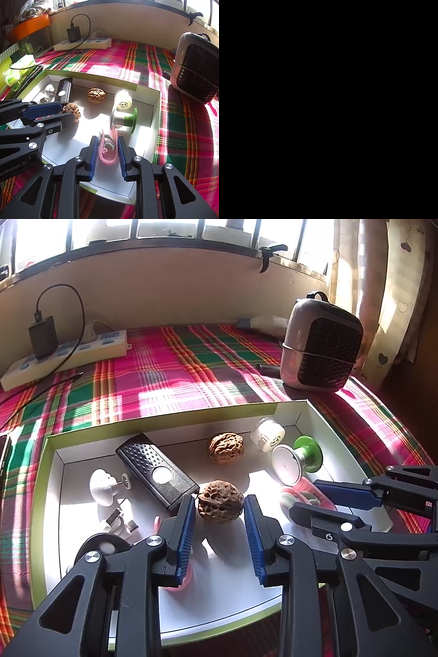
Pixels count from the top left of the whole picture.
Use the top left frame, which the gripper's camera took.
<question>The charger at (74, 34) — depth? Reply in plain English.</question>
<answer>That's 31.9 cm.</answer>
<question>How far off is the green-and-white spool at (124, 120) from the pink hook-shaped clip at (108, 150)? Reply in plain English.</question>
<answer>Around 3.9 cm.</answer>
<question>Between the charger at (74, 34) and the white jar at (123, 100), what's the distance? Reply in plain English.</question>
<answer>Somewhere around 37.5 cm.</answer>
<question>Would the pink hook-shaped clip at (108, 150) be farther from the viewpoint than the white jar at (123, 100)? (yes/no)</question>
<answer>No</answer>
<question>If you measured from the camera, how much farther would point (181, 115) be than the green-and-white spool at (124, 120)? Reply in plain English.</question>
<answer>3.2 cm.</answer>
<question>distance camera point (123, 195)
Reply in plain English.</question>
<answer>About 8.9 cm from the camera.</answer>
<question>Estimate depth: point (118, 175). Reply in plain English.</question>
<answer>Estimated at 10.6 cm.</answer>
